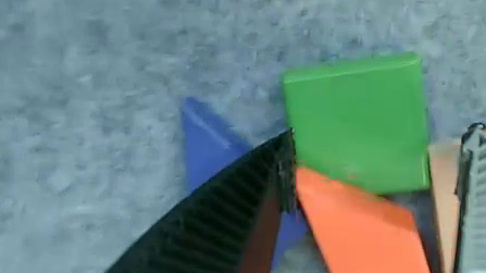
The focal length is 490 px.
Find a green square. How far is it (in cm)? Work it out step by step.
Pixel: (358, 112)
Opposite edges: (294, 137), (427, 119)
Span in the image = √((427 - 294)² + (137 - 119)²) = 134 px
Actual span ≈ 3.3 cm
Distance from the camera = focal length × actual span / span in the image = 490 × 3.3 / 134 = 12.1 cm
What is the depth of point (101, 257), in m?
0.142
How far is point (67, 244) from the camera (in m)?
0.141
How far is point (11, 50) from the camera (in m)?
0.128
